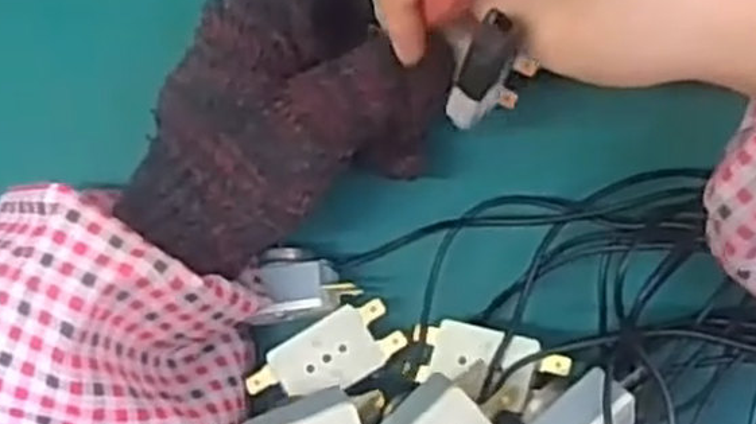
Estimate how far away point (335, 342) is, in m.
0.38
